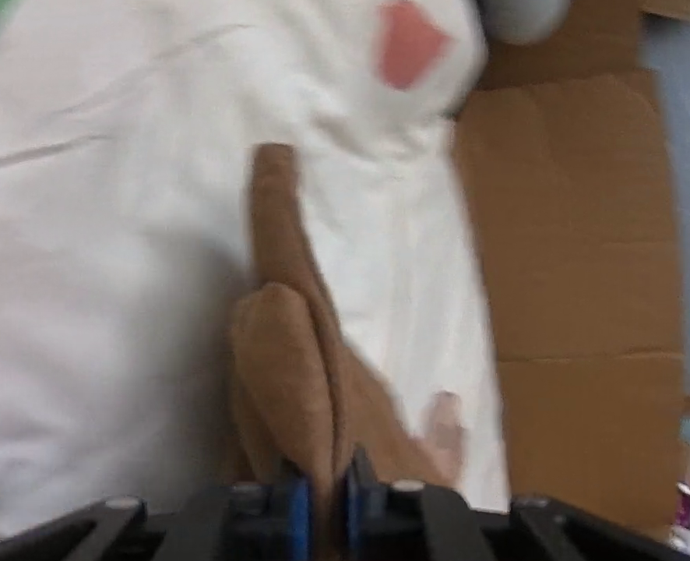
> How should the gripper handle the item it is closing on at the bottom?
Pinch a fold of the soft fabric firmly and lift it slowly so it doesn't slip out.
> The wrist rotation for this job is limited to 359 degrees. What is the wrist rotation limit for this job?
The wrist rotation limit is 359 degrees.
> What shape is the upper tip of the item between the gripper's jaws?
It is a long, narrow strip with a blunt end.
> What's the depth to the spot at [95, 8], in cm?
17.5 cm
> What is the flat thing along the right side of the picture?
a piece of brown cardboard
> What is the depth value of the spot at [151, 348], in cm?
19.9 cm
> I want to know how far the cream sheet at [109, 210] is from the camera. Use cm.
18.8 cm
